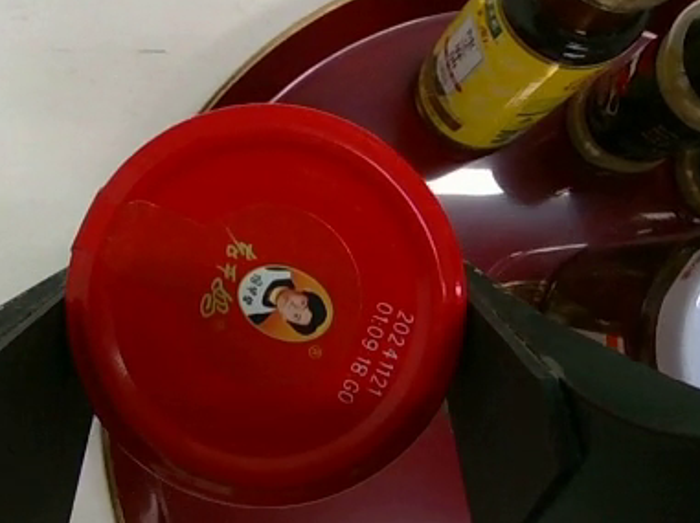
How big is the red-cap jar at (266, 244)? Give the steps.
Actual size ≈ 6.4 cm
Edge pixels: (266, 105), (266, 503)
Size in pixels = 503 − 105 = 398 px
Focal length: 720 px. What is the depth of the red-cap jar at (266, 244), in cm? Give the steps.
Depth = focal length × actual size ÷ size in pixels = 720 × 6.4 ÷ 398 = 11.6 cm
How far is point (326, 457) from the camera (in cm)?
11.2
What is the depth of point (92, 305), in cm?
11.5
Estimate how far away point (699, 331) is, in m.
0.167
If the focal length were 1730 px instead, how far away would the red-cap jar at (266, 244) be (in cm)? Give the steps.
Depth = focal length × actual size ÷ size in pixels = 1730 × 6.4 ÷ 398 = 27.8 cm
